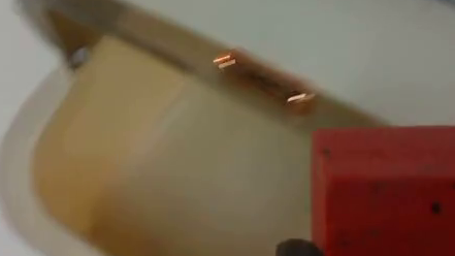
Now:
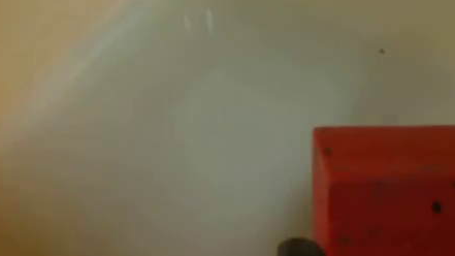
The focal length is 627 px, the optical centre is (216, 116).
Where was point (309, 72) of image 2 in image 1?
[299, 138]
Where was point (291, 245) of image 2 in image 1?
on the gripper
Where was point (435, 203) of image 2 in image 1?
on the gripper
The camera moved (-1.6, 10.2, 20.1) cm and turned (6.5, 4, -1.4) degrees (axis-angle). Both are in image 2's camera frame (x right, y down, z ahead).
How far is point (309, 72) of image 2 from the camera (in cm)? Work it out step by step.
Same point in image 1: (299, 138)
Lens distortion: small
Corrected for the turn = (299, 138) rotated by (-6.5, -4, 1.4) degrees = (254, 211)
Shift in y = 211 - 72 = 139 px
Pixels from centre = 211 - 116 = 95 px
Depth = (focal length × move down - pixels from centre × move ahead) / shift = (627 × 10.2 - 95 × 20.1) / 139 = (6395.4 - 1909.5) / 139 = 4485.9 / 139 = 32.3 cm
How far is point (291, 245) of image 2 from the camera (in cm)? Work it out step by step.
Same point in image 1: it moves with the camera, so can't triangulate
Estimated depth ≈ 11.2 cm
